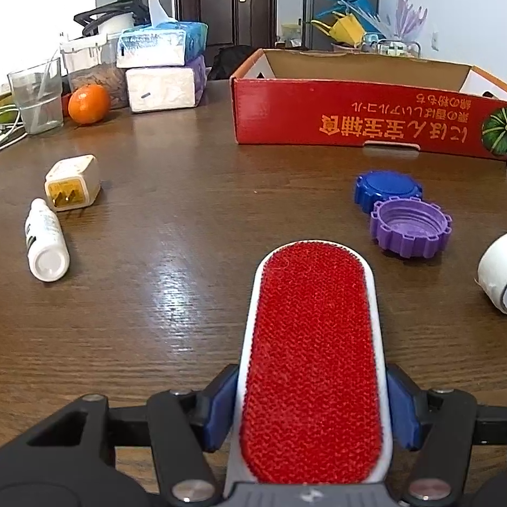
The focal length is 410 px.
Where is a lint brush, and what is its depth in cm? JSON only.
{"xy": [313, 367], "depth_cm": 13.8}
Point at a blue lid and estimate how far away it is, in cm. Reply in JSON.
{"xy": [389, 189], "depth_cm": 29.7}
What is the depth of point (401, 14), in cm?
211.9
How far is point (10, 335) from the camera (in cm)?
19.2
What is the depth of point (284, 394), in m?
0.129
